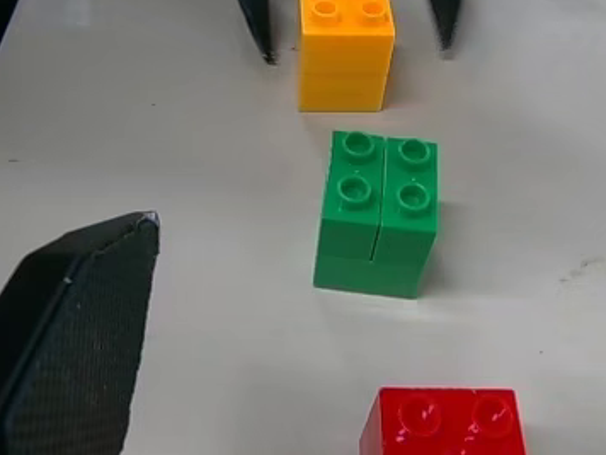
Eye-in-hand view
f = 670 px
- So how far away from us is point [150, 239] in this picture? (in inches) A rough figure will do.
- The camera is 4in from point [150, 239].
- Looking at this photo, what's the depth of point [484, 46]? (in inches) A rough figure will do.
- It's roughly 10in from the lens.
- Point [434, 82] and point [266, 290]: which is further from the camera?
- Point [434, 82] is the farther one.
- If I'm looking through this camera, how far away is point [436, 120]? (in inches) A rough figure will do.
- That's 9in.
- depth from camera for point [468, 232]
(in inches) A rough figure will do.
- 8in or so.
